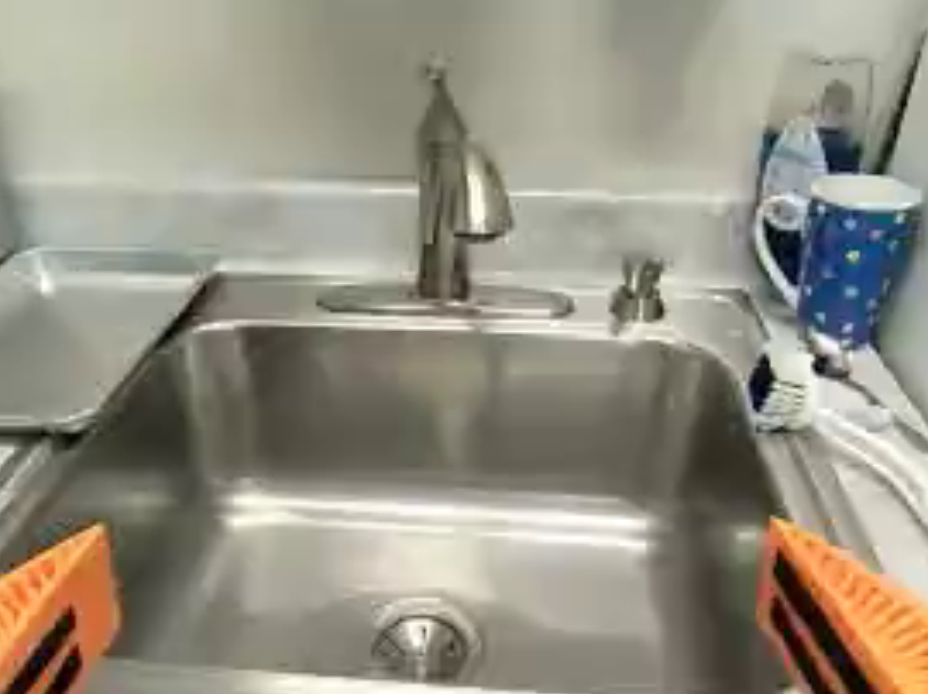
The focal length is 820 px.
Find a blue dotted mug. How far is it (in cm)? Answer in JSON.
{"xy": [860, 225], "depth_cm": 67.5}
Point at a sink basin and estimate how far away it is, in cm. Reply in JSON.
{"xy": [379, 499], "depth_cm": 86.9}
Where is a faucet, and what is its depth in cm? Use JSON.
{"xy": [462, 207], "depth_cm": 75.1}
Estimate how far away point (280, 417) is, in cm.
86.3
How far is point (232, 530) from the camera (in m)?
0.84
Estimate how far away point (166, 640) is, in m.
0.73
